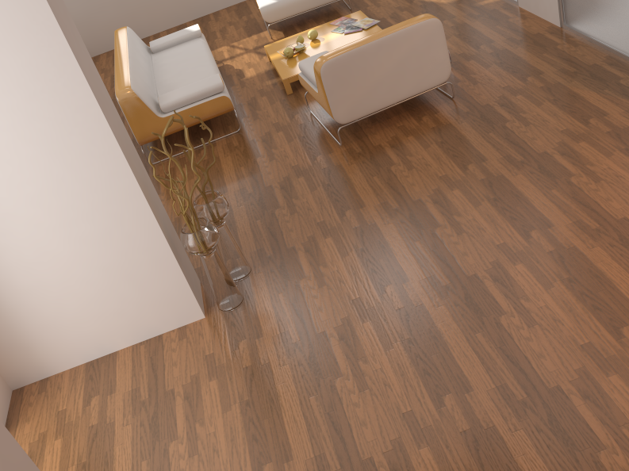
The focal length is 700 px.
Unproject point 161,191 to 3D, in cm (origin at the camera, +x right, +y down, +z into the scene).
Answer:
(-115, -33, 523)

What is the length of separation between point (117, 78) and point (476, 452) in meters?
4.14

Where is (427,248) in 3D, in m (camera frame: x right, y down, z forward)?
(0.61, 0.07, 3.79)

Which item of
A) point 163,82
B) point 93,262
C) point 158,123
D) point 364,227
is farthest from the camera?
point 163,82

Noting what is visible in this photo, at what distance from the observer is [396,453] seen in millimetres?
2816

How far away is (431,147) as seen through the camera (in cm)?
462

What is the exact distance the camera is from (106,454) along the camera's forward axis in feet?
10.7

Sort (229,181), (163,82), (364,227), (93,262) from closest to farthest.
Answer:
(93,262) < (364,227) < (229,181) < (163,82)

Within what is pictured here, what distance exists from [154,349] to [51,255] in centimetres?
74

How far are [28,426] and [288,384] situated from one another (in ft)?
4.53

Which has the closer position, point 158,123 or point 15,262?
point 15,262

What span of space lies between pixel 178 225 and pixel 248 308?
118 centimetres

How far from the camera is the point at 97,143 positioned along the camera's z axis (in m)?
3.21

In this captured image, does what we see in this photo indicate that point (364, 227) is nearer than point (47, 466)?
No

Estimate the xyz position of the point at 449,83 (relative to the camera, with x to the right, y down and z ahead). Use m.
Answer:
(0.95, -1.07, 4.96)

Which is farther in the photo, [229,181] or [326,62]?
[229,181]

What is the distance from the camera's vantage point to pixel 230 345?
362cm

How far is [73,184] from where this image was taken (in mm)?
3290

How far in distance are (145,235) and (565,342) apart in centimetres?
203

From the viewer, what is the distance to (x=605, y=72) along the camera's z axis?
4.75 m

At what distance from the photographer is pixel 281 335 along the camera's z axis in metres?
3.56

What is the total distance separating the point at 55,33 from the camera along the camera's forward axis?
9.59 feet

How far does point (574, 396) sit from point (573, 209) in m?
1.23
